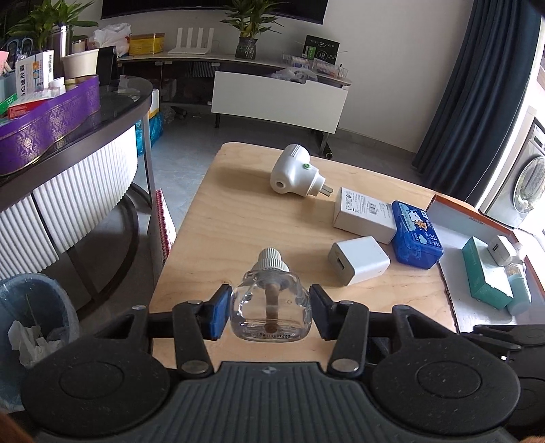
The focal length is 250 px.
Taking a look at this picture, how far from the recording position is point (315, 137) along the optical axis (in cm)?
149.2

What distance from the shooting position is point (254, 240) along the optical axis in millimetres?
258

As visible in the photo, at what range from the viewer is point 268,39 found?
1152mm

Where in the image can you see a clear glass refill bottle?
[271,308]

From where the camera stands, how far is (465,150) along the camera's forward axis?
1041mm

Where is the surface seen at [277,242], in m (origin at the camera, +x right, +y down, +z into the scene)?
(0.006, 0.009, 0.262)

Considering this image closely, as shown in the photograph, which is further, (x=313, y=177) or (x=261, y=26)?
(x=261, y=26)

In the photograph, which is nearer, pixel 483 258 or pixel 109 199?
pixel 483 258

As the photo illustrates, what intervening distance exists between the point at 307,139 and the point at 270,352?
1462 mm

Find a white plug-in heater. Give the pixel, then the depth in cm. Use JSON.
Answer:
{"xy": [293, 170], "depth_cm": 29.9}

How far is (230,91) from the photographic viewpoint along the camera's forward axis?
0.998 m

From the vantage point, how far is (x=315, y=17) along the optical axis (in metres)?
1.013

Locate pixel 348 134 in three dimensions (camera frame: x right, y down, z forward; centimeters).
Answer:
(52.2, -66.3, 156.5)

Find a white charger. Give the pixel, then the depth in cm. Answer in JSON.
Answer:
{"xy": [359, 261], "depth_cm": 22.7}

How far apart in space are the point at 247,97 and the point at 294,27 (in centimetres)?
61.3

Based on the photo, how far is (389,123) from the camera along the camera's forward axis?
1.478 meters

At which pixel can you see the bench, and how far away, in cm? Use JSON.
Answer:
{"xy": [238, 218], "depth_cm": 27.8}

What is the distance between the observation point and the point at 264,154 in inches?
15.86

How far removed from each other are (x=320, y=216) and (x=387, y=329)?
229 mm

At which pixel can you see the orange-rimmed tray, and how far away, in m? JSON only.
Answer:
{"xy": [477, 218], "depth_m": 0.328}

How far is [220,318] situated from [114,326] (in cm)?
4.9
